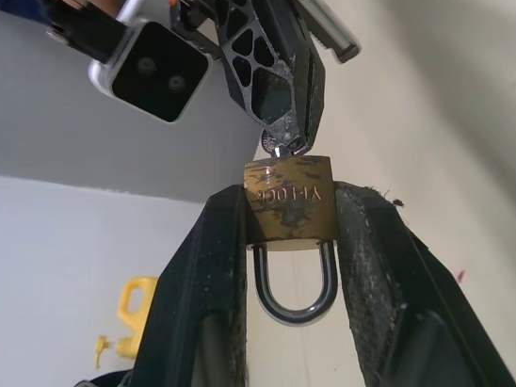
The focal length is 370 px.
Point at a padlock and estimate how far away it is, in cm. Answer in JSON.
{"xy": [291, 199], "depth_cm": 9.4}
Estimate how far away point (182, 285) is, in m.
0.064
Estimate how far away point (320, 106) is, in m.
0.115
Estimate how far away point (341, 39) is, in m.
0.170
